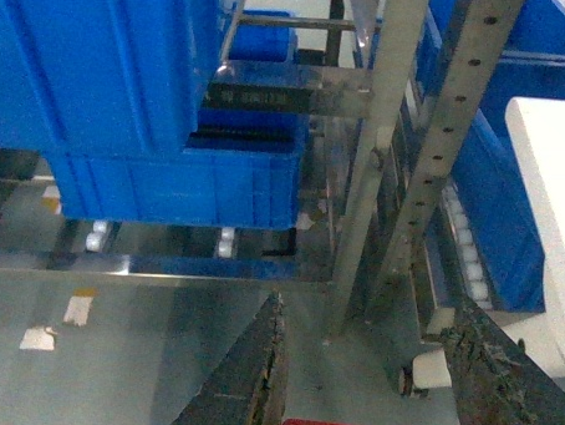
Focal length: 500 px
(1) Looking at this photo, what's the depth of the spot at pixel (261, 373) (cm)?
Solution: 7.5 centimetres
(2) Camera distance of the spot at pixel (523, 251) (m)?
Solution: 0.641 metres
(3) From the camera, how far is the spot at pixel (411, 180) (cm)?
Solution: 67.9 centimetres
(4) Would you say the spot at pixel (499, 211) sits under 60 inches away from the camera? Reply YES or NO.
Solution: YES
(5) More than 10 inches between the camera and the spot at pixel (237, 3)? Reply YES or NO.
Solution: YES
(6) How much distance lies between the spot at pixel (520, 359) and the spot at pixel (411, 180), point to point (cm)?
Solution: 62.2 centimetres
